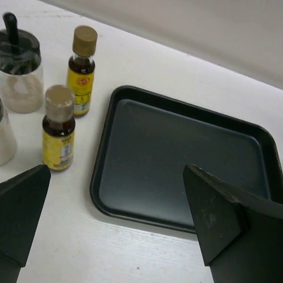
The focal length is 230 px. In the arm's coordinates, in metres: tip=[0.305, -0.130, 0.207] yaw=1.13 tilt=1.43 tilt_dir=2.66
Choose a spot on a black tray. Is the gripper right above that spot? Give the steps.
Black tray: at (101, 177)
Where the gripper would land: (78, 229)
Error right in the image ≈ 0.026 m
Error up in the image ≈ 0.075 m
Image right, in the arm's axes = (cos(yaw), sin(yaw)) = (cos(1.13), sin(1.13)) = (0.427, 0.904)
Image up, in the arm's axes = (-sin(yaw), cos(yaw)) = (-0.904, 0.427)
Move = error right × image right + error up × image up = 0.026 × (0.427, 0.904) + 0.075 × (-0.904, 0.427) = (-0.057, 0.056) m
New position = tip + move = (0.305, -0.130) + (-0.057, 0.056) = (0.248, -0.074) m
Distance to move = √((-0.057)² + 0.056²) = 0.080 m
Lined up (within 0.02 m)? 0.080 ≥ 0.02, so no
